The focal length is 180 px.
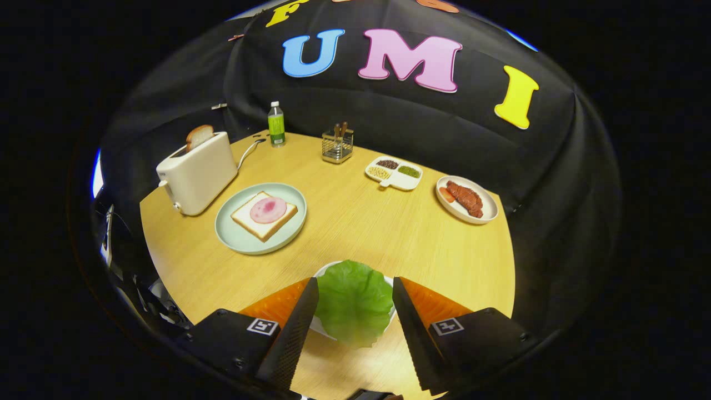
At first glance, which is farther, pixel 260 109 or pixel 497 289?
pixel 260 109

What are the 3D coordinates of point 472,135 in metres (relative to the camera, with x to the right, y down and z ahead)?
(0.402, -0.294, 0.515)

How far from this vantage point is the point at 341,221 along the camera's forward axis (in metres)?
0.38

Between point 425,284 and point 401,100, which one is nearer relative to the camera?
point 425,284

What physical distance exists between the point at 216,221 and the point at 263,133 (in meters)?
0.72

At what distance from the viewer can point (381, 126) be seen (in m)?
0.63

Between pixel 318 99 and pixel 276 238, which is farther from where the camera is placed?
pixel 318 99

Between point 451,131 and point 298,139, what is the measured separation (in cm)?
62.8

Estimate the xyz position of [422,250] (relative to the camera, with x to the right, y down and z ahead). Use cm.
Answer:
(12.2, 9.7, 33.5)

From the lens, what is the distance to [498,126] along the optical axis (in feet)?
1.46

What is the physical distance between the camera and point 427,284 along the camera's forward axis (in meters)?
0.27

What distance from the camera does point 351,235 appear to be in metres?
0.35

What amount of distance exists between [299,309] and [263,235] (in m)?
0.25

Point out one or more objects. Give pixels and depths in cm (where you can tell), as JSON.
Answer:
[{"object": "pale green plate", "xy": [233, 233], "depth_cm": 29.9}, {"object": "pink ham round", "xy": [268, 209], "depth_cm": 33.7}, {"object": "ruffled green lettuce leaf", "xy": [354, 303]}, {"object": "small white tray", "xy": [317, 326]}, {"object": "round light-wood table", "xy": [356, 223], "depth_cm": 38.0}]

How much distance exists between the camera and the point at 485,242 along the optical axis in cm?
35.6

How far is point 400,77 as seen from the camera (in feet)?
1.52

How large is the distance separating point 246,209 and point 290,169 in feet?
0.78

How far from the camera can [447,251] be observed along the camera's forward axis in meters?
0.33
